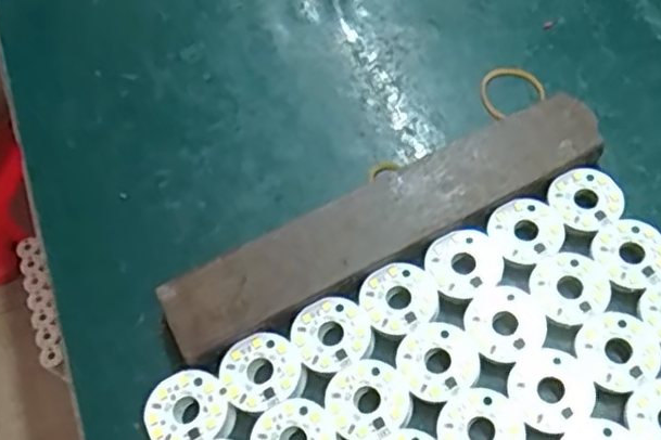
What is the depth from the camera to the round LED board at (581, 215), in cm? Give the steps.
Opposite edges: (547, 199), (625, 199)
True size across the line of sight ≈ 3.3 cm
Apparent size = 625 − 547 = 78 px
Focal length ≈ 720 px
Distance = focal length × true size ÷ apparent size = 720 × 3.3 ÷ 78 = 30.5 cm
